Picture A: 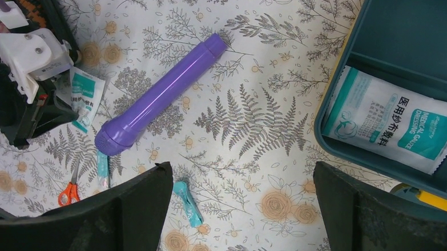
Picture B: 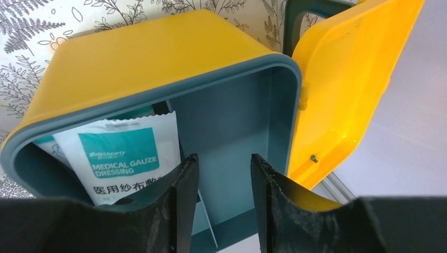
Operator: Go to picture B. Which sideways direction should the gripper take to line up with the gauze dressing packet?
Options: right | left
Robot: left
